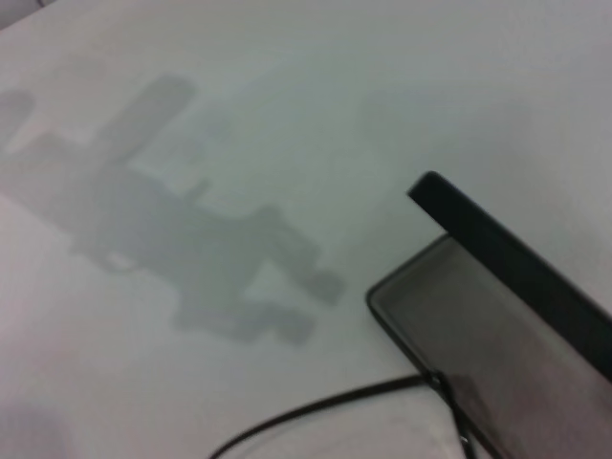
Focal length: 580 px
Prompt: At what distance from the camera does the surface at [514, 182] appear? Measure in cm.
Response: 36.2

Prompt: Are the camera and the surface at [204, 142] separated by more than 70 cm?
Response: no

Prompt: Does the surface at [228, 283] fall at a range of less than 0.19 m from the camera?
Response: no

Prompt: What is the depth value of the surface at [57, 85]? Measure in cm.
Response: 50.3

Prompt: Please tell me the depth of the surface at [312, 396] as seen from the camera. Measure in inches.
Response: 12.3

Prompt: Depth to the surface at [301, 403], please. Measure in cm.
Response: 31.1

